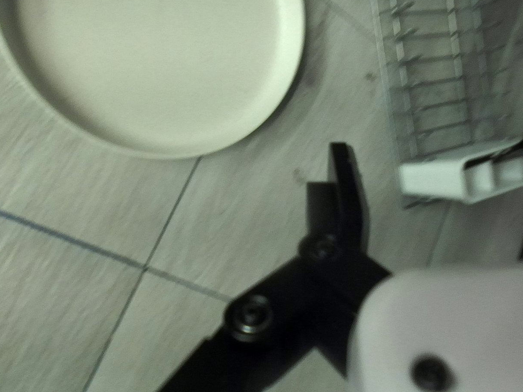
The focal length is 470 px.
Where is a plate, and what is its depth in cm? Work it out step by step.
Position in the image: (162, 27)
Opposite edges: (5, 45), (303, 45)
Size in pixels = 303 - 5 = 298 px
Physical size ~ 23.8 cm
Depth = focal length * physical size / size in pixels = 470 * 23.8 / 298 = 37.5 cm
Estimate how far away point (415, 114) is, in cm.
53.6
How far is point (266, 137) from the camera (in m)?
0.444
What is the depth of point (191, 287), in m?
0.409
